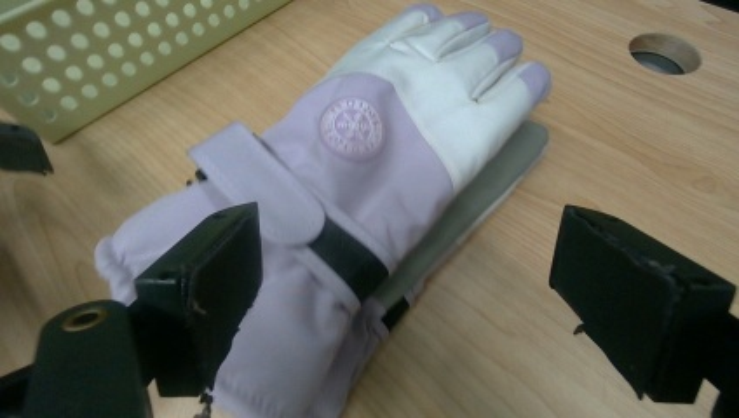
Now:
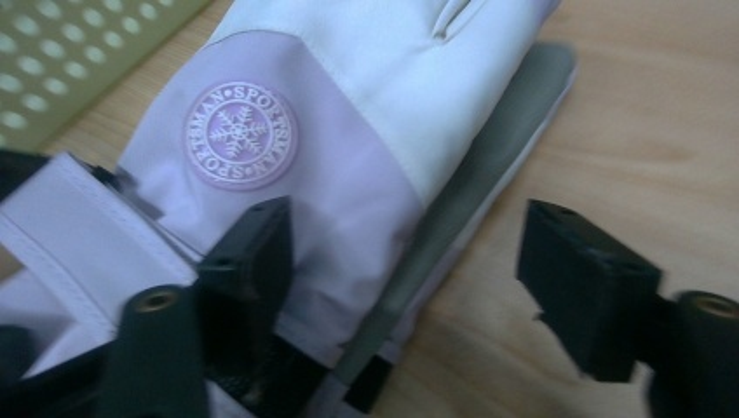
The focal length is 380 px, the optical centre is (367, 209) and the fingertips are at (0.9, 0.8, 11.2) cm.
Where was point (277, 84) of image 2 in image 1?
[377, 106]
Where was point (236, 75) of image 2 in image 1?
[356, 95]
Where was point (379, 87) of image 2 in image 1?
[434, 121]
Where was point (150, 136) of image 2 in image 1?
[292, 121]
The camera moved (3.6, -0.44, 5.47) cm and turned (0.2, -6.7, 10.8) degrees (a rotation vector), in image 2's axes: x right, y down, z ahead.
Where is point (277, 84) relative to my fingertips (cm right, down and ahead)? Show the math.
Same point in image 1: (377, 106)
Lens distortion: small
With the camera's turn undone = (377, 106) rotated by (-0.2, 6.7, -10.8) degrees = (402, 102)
Parallax in x = 402 - 277 = 125 px
Pixels from centre = 402 - 367 = 35 px
Depth = (focal length * move right - pixels from centre * move ahead) / parallax = (380 * 3.6 - 35 * 5.47) / 125 = (1368 - 191.45) / 125 = 1176.55 / 125 = 9.4 cm
Right of the camera = (x - centre x) * depth / focal length = (277 - 367) * 9.4 / 380 = -2.2 cm
Down from the camera = (y - centre y) * depth / focal length = (84 - 209) * 9.4 / 380 = -3.1 cm
From the fingertips = (right, down, depth) - fingertips = (-2.2, -3.1, 9.4) - (0.9, 0.8, 11.2) = (-3.1, -3.9, -1.8) cm
If I closed now, would that point be between the fingertips? no
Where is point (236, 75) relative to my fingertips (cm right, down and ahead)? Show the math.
Same point in image 1: (356, 95)
Lens distortion: small
With the camera's turn undone = (356, 95) rotated by (-0.2, 6.7, -10.8) degrees = (379, 96)
Parallax in x = 379 - 236 = 143 px
Pixels from centre = 379 - 367 = 12 px
Depth = (focal length * move right - pixels from centre * move ahead) / parallax = (380 * 3.6 - 12 * 5.47) / 143 = (1368 - 65.64) / 143 = 1302.36 / 143 = 9.1 cm
Right of the camera = (x - centre x) * depth / focal length = (236 - 367) * 9.1 / 380 = -3.1 cm
Down from the camera = (y - centre y) * depth / focal length = (75 - 209) * 9.1 / 380 = -3.2 cm
From the fingertips = (right, down, depth) - fingertips = (-3.1, -3.2, 9.1) - (0.9, 0.8, 11.2) = (-4.0, -4.0, -2.1) cm
If I closed now, would that point be between the fingertips? no
